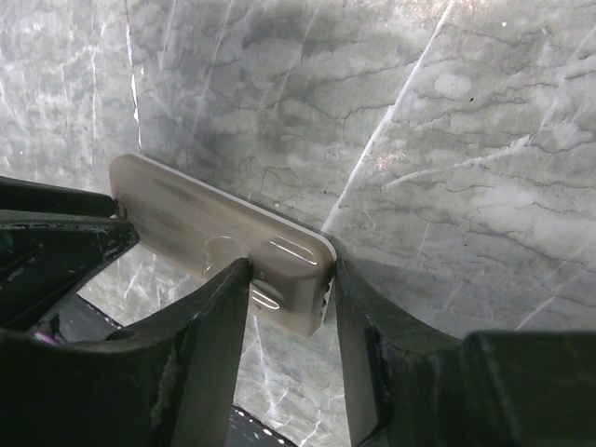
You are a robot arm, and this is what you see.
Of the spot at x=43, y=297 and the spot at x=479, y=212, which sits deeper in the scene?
spot at x=43, y=297
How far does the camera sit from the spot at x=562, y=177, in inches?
4.0
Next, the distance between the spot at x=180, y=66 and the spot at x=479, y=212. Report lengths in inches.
5.4
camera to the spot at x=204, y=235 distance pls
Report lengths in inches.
6.4
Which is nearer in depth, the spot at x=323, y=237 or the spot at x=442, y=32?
spot at x=442, y=32
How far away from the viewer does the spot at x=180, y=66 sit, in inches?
6.4
